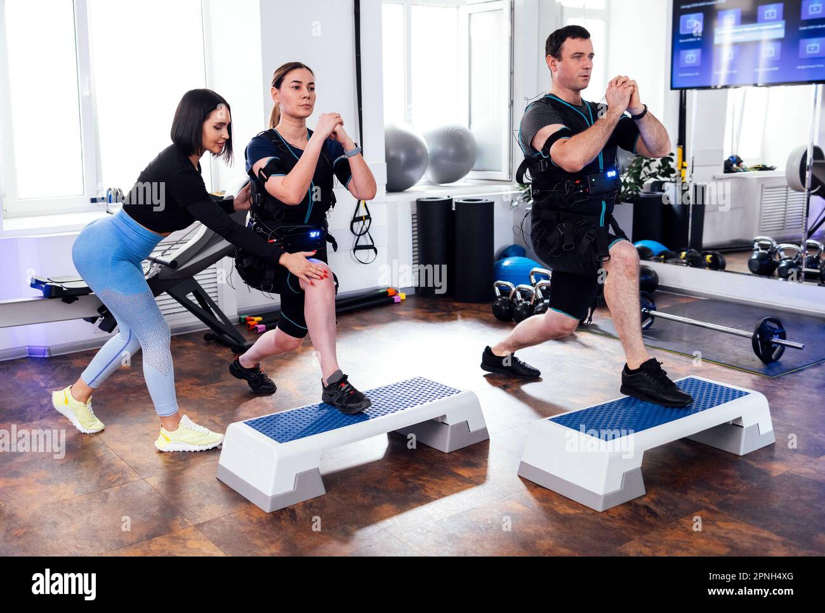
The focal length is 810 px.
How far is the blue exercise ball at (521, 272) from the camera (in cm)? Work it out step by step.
Edge pixels: (494, 267), (542, 267)
Physical size ≈ 38.0 cm
Apparent size = 542 - 494 = 48 px
Depth = focal length · physical size / apparent size = 810 · 38.0 / 48 = 641.2 cm
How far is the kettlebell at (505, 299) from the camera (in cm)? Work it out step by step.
Edge pixels: (506, 281), (502, 322)
Physical size ≈ 28.4 cm
Apparent size = √((506 - 502)² + (322 - 281)²) = 41 px
Depth = focal length · physical size / apparent size = 810 · 28.4 / 41 = 561.1 cm
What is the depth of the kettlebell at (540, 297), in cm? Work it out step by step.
Edge pixels: (543, 279), (540, 314)
Physical size ≈ 23.6 cm
Apparent size = √((543 - 540)² + (314 - 279)²) = 35 px
Depth = focal length · physical size / apparent size = 810 · 23.6 / 35 = 546.2 cm
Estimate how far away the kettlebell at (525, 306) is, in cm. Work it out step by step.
Edge pixels: (521, 284), (517, 324)
Physical size ≈ 26.6 cm
Apparent size = √((521 - 517)² + (324 - 284)²) = 40 px
Depth = focal length · physical size / apparent size = 810 · 26.6 / 40 = 538.6 cm
